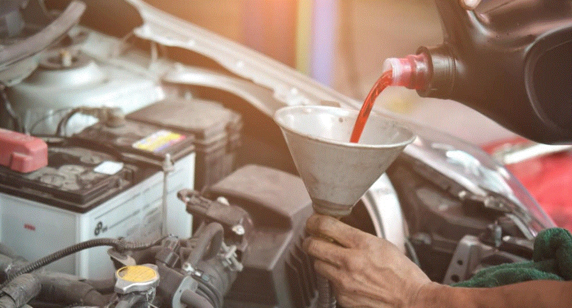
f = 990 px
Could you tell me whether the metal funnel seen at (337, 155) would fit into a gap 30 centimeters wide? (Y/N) Y
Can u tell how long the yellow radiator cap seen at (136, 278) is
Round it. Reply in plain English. close to 5 centimeters
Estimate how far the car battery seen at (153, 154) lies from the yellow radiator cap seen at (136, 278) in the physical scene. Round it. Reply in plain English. 36 centimeters
